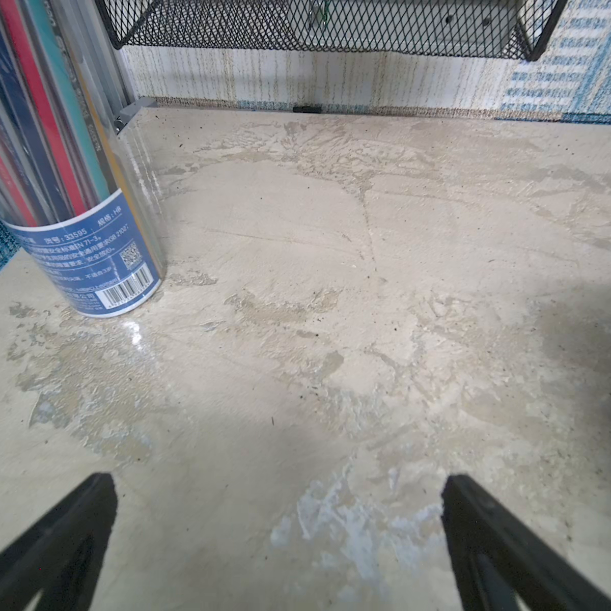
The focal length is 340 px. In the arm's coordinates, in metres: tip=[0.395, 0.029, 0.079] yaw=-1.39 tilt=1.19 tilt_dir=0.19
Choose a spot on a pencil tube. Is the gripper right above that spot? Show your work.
Pencil tube: pixel (62, 159)
Where the gripper would land: (295, 533)
Gap right in the image ≈ -0.101 m
Gap up in the image ≈ 0.123 m
Image right, in the arm's axes = (cos(yaw), sin(yaw)) = (cos(-1.39), sin(-1.39)) = (0.180, -0.984)
Image up, in the arm's axes = (-sin(yaw), cos(yaw)) = (0.984, 0.180)
Move = gap right × image right + gap up × image up = -0.101 × (0.180, -0.984) + 0.123 × (0.984, 0.180) = (0.103, 0.122) m
Goal = tip + move = (0.395, 0.029) + (0.103, 0.122) = (0.498, 0.151) m
Distance to move = √(0.103² + 0.122²) = 0.160 m
Lined up (within 0.02 m)? 0.160 ≥ 0.02, so no
